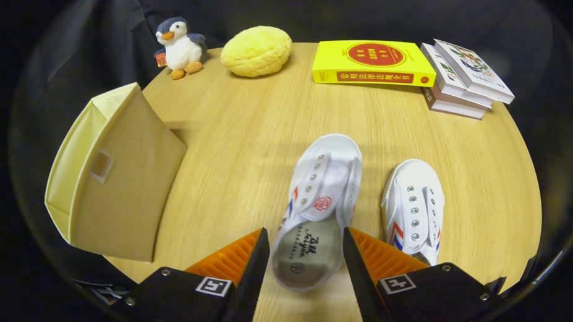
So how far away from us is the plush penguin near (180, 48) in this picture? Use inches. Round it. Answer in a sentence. It's about 18in away.
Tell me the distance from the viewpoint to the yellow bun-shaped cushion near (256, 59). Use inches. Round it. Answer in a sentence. It's about 15in away.
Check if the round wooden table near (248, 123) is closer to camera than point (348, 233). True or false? false
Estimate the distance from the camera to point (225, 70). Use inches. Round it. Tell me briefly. Around 19in.
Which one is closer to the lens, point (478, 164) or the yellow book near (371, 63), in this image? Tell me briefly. Going with point (478, 164).
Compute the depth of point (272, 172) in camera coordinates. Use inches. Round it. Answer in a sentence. The depth is 12in.
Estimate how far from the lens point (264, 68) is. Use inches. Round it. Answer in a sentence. I'd say 16in.
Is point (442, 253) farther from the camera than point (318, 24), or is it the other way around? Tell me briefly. Probably point (318, 24).
